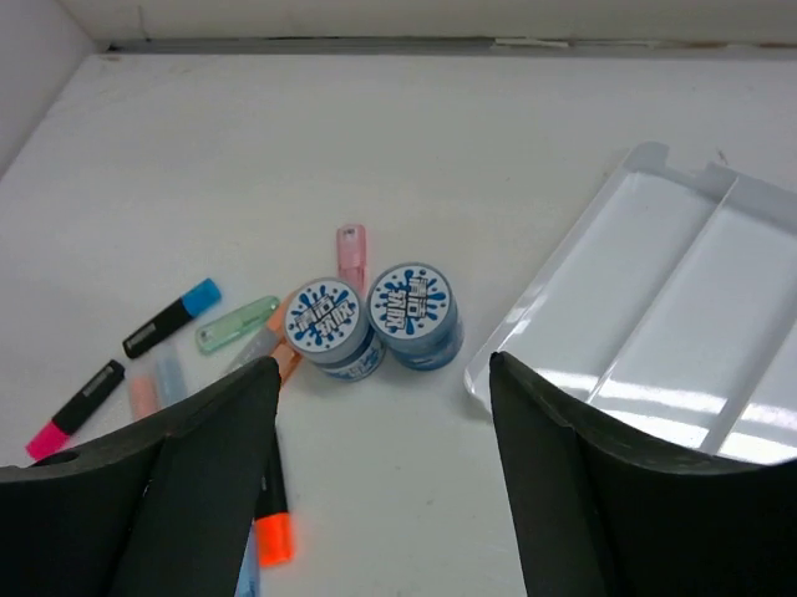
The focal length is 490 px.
(1) Along a one-metre shelf, which could you line up more of, end to end: the orange cap at x=272, y=529 or the round blue jar at x=414, y=311?
Solution: the orange cap
(2) Horizontally speaking, is the orange cap at x=272, y=529 between the round blue jar at x=414, y=311 and the right edge of the image?
Solution: no
(3) If a slot were just wide enough for the orange cap at x=272, y=529 to pass through, could the round blue jar at x=414, y=311 pass through it too?
Solution: no
(4) To get rid of the orange cap at x=272, y=529 with a single half-width crop, which side should I cut away, left or right?
Solution: left
(5) If this image loads line by line from the bottom up, which of the round blue jar at x=414, y=311 or the orange cap at x=272, y=529 appears on screen first?
Solution: the orange cap
(6) Turn the image upside down: which of the orange cap at x=272, y=529 or the round blue jar at x=414, y=311 would now appear higher?
Solution: the orange cap
